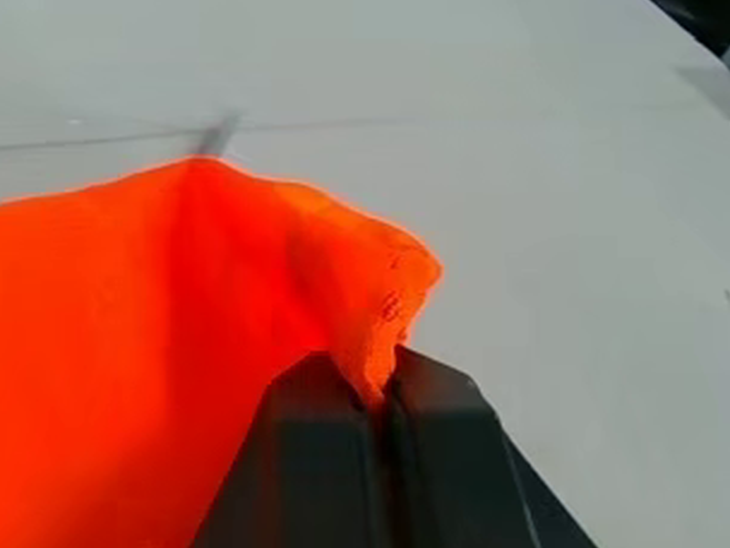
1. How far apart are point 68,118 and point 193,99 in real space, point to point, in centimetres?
About 4.7 centimetres
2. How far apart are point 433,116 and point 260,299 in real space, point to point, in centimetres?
About 26.2 centimetres
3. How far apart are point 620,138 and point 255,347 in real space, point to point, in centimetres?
About 37.5 centimetres
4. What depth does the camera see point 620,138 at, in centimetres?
About 45.1 centimetres
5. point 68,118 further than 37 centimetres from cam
No
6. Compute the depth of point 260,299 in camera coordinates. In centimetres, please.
About 10.6 centimetres
